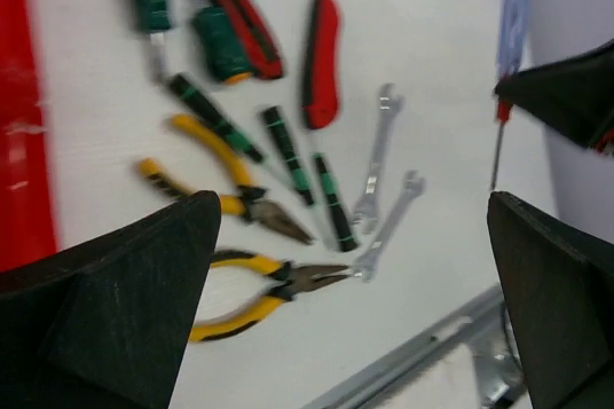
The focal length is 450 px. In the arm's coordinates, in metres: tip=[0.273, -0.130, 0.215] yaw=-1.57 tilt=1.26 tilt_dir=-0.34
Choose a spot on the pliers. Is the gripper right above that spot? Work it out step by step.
Pliers: pixel (246, 202)
Spot straight below the gripper: (126, 228)
Error right in the image: about 0.084 m
Error up in the image: about 0.023 m
Image right, in the arm's axes = (cos(yaw), sin(yaw)) = (cos(-1.57), sin(-1.57)) = (0.001, -1.000)
Image up, in the arm's axes = (-sin(yaw), cos(yaw)) = (1.000, 0.001)
Move = error right * image right + error up * image up = 0.084 * (0.001, -1.000) + 0.023 * (1.000, 0.001) = (0.023, -0.084) m
New position = tip + move = (0.273, -0.130) + (0.023, -0.084) = (0.296, -0.214) m
Distance to move = sqrt(0.023^2 + (-0.084)^2) = 0.087 m
Lined up (within 0.02 m)? 0.087 >= 0.02, so no
